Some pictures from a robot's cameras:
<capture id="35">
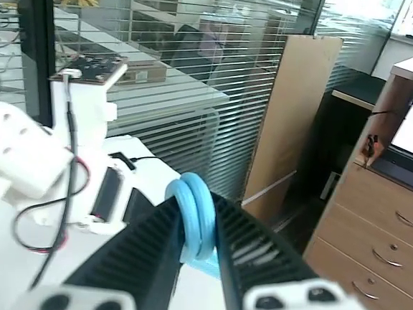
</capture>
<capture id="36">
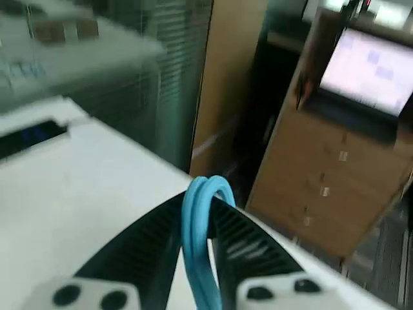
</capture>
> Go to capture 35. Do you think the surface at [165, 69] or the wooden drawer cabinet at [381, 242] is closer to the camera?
the surface at [165, 69]
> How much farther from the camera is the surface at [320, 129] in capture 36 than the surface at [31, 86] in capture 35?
60.2 centimeters
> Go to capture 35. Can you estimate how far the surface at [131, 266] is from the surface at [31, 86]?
66.6 centimeters
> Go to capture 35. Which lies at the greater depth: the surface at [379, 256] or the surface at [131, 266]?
the surface at [379, 256]
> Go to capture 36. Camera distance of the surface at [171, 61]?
101.0 centimeters
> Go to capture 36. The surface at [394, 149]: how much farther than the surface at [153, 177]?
52.6 centimeters
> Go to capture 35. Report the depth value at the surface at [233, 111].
112.9 centimeters
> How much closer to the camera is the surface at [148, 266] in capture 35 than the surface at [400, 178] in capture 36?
106.9 centimeters
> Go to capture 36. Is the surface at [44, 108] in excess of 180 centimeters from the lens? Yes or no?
no
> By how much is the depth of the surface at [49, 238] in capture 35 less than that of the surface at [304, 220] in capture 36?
97.9 centimeters
